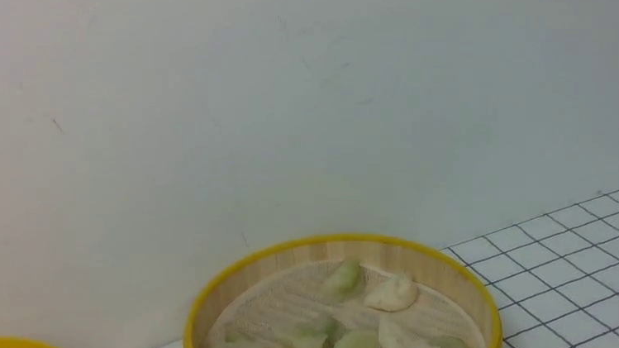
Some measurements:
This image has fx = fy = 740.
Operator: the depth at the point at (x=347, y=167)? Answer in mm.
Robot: Around 717 millimeters.
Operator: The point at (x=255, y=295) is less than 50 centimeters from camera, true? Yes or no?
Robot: no
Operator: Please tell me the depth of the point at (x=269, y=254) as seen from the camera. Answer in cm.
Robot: Looks like 71 centimeters.
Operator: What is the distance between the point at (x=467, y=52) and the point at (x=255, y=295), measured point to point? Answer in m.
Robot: Around 0.31 meters, point to point.
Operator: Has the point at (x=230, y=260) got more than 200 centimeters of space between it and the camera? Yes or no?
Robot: no
